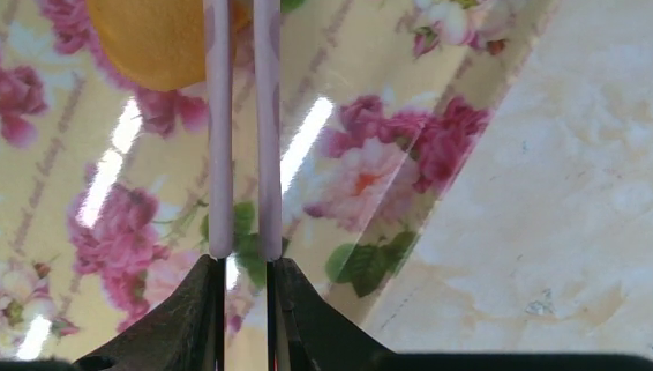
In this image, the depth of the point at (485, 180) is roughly 177mm.
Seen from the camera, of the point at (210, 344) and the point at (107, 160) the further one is the point at (107, 160).
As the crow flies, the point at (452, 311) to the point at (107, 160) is 134mm.
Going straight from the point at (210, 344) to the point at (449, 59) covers 109mm.
